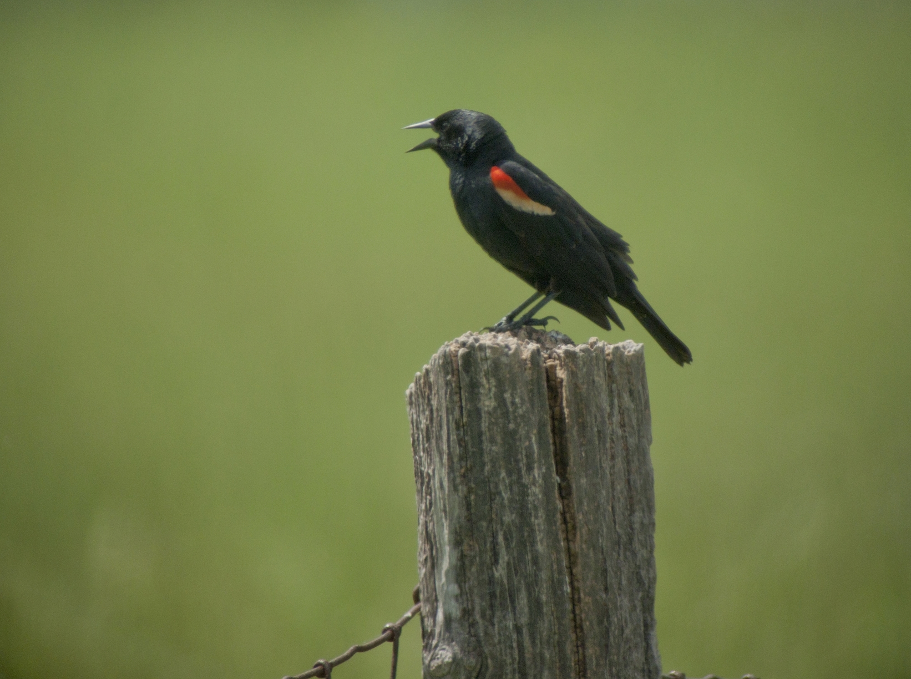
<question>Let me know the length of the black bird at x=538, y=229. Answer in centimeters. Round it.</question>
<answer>Roughly 20 cm</answer>
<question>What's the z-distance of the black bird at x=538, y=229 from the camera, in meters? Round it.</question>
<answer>Roughly 0.45 m</answer>
